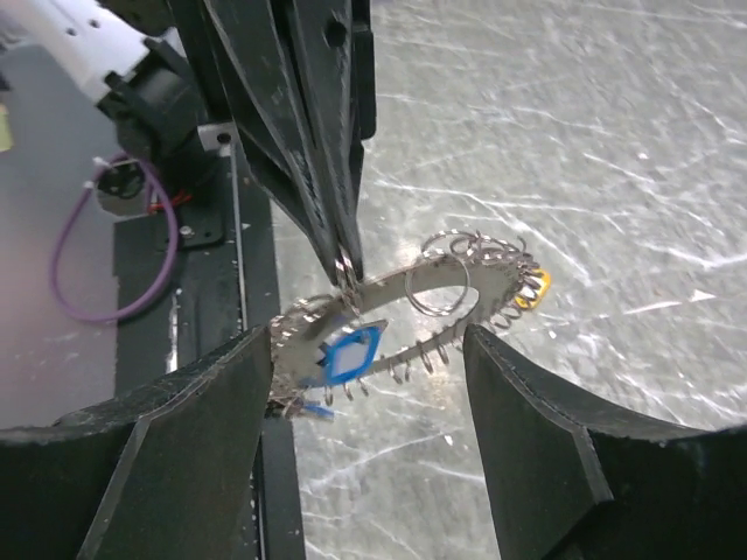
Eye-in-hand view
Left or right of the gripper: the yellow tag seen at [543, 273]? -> Right.
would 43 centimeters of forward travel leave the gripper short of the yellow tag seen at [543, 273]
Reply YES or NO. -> NO.
